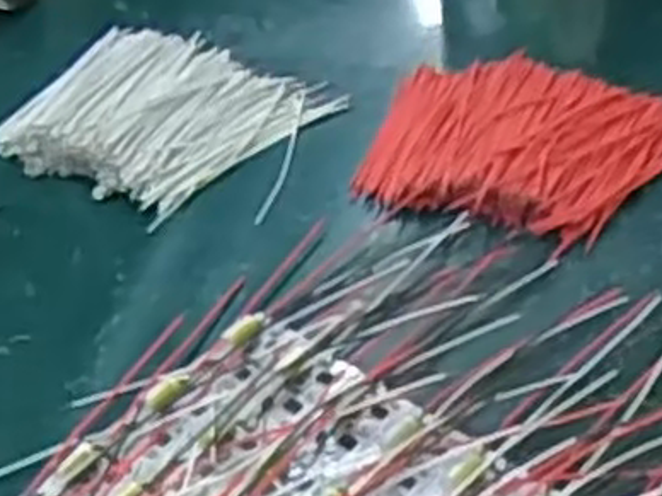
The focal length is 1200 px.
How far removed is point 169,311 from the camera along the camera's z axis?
407mm

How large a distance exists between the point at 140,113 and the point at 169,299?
94 mm

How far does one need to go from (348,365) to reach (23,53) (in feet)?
0.808

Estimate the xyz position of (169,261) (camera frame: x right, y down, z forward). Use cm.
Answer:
(-5.7, 0.5, 42.5)

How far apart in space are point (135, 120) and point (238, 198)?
53mm

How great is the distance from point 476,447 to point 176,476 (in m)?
0.088

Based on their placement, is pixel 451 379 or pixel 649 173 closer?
pixel 451 379

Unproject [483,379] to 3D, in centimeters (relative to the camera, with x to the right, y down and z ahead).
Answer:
(4.7, 4.0, 37.6)

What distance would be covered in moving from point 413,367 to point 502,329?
0.033m

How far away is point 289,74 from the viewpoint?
505 millimetres

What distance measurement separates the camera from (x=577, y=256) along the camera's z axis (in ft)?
1.378

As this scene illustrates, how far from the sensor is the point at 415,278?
16.24 inches

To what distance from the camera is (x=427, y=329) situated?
15.33 inches

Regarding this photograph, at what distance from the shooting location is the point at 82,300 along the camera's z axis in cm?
41.4

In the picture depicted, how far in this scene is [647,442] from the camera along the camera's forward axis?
348 millimetres

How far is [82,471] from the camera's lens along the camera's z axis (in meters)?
0.355

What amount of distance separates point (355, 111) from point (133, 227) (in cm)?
11.0

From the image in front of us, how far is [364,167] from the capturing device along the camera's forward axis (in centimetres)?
45.9

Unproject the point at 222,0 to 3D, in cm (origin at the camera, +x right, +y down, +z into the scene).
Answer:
(-5.1, -11.5, 55.5)
